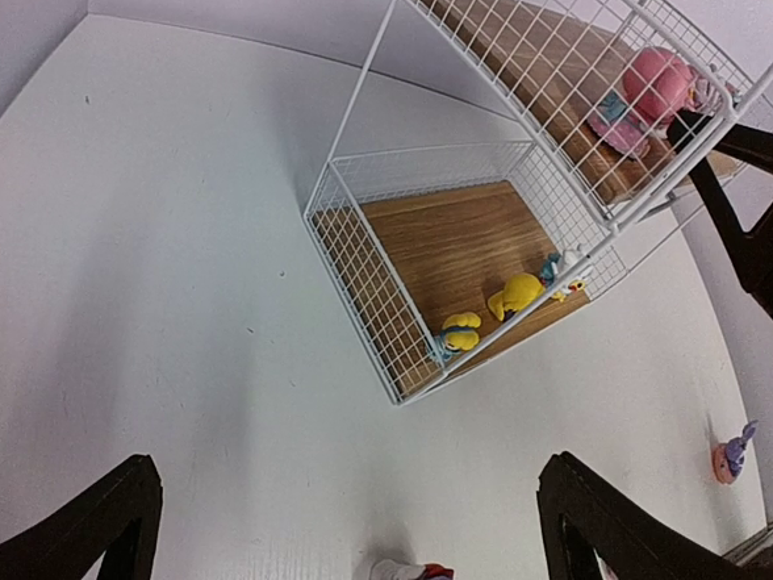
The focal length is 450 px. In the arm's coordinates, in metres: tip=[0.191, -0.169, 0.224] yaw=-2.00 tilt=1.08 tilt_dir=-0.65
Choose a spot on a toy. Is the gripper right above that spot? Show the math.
Toy: pixel (523, 287)
Spot straight below the gripper: (231, 506)
Gap right in the picture ≈ 0.233 m
Gap up in the picture ≈ 0.188 m
Picture right, in the arm's axes = (cos(yaw), sin(yaw)) = (cos(-2.00), sin(-2.00)) = (-0.416, -0.909)
Picture up, in the arm's axes = (-sin(yaw), cos(yaw)) = (0.909, -0.416)
Move = gap right × picture right + gap up × picture up = 0.233 × (-0.416, -0.909) + 0.188 × (0.909, -0.416) = (0.074, -0.290) m
Target = tip + move = (0.191, -0.169) + (0.074, -0.290) = (0.265, -0.459) m
Distance to move = √(0.074² + (-0.290)²) = 0.299 m
Lined up (within 0.02 m)? 0.299 ≥ 0.02, so no
